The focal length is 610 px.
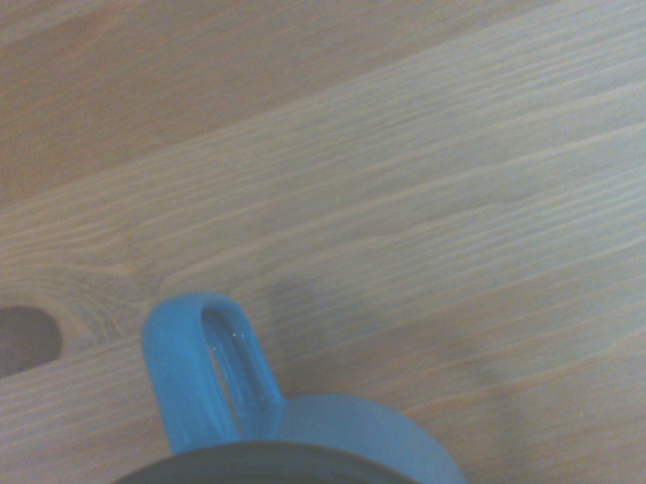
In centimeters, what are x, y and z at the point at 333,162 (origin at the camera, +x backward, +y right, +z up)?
(-17.0, 0.4, 2.4)

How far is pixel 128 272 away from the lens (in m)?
0.175

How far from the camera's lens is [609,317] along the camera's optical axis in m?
0.160

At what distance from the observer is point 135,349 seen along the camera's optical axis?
6.84 inches

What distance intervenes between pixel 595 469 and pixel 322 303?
0.082 meters

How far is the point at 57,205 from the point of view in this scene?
0.178 metres

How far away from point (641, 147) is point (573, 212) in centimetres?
2.4

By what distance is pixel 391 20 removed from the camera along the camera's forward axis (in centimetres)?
17.0

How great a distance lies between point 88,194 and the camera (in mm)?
177

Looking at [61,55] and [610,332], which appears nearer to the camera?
[610,332]

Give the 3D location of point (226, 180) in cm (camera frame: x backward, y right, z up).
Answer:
(-17.3, -2.6, 1.9)

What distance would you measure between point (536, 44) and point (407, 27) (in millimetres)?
35

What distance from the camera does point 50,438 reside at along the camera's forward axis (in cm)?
17.5

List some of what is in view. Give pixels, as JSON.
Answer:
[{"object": "mug", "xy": [333, 433]}]

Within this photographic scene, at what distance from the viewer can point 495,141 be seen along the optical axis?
6.51 inches

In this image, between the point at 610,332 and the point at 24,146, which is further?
the point at 24,146

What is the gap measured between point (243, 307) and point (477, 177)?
7.3cm
